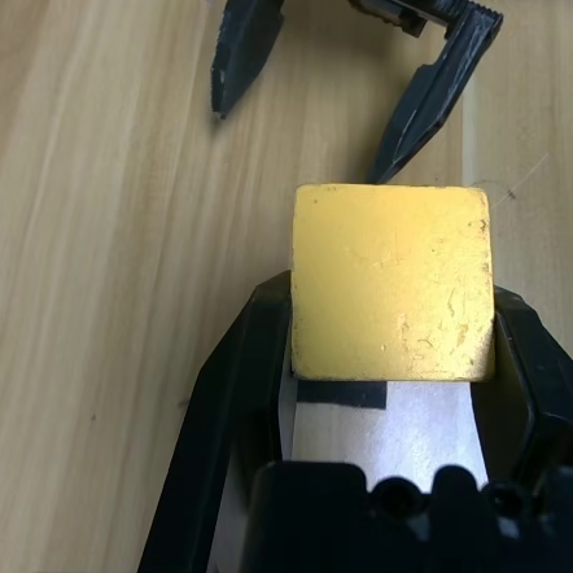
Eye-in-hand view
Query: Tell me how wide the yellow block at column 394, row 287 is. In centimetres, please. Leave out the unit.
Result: 4.1
